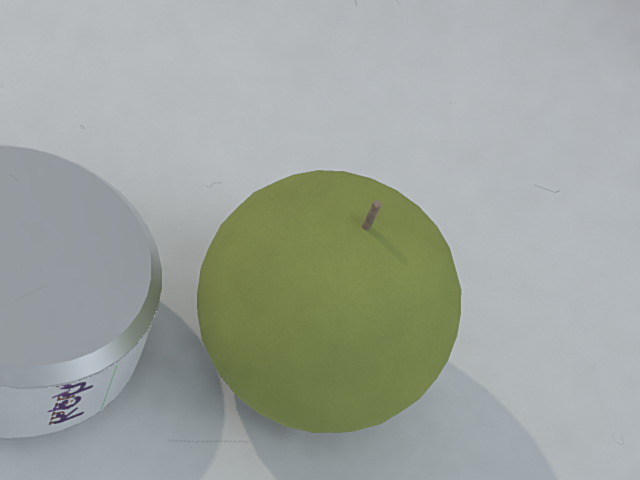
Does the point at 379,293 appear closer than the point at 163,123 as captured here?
Yes

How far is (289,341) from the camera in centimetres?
46.7

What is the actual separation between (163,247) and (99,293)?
0.07 m

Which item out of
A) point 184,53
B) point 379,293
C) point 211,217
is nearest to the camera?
point 379,293

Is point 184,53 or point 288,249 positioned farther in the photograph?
point 184,53

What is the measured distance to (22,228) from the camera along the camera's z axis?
0.49 m

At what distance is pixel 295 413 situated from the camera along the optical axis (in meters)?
0.48

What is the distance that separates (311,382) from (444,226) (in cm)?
12.9

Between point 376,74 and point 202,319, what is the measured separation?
0.16 m

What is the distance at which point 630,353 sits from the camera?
1.878 ft

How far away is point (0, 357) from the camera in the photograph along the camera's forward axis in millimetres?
458

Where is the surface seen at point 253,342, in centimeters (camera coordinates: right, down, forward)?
(-1.8, 2.8, 47.2)

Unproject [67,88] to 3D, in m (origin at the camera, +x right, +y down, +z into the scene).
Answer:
(-0.084, -0.050, 0.573)

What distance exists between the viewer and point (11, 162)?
501mm

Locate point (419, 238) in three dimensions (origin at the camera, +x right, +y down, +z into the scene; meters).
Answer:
(0.028, 0.000, 0.482)

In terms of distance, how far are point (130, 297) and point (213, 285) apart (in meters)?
0.02

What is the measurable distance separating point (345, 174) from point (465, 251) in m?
0.10

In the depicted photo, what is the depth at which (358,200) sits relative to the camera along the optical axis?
1.583 feet

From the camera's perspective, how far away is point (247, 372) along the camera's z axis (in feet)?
1.57

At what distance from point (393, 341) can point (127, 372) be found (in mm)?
79

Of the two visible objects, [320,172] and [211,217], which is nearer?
[320,172]

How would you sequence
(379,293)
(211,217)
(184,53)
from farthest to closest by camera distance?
(184,53) → (211,217) → (379,293)

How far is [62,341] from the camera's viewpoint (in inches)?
18.39
